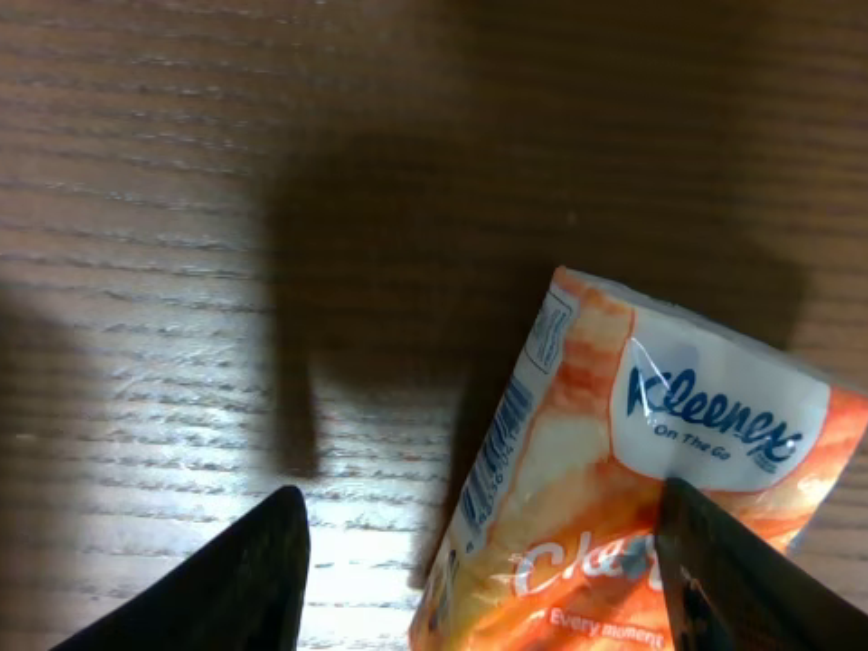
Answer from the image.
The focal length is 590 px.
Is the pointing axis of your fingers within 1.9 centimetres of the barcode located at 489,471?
yes
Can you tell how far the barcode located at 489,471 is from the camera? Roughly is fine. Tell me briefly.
The camera sees the barcode located at 489,471 at a depth of 10 centimetres.
